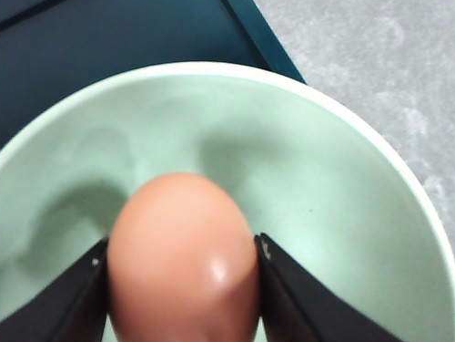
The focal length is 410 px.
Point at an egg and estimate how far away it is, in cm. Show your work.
Pixel: (182, 264)
Edge pixels: (108, 271), (257, 271)
Apparent size = 257 − 108 = 149 px
Actual size ≈ 3.7 cm
Depth = focal length × actual size ÷ apparent size = 410 × 3.7 ÷ 149 = 10.2 cm
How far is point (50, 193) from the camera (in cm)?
12.7
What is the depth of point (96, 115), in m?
0.116
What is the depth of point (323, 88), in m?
0.181
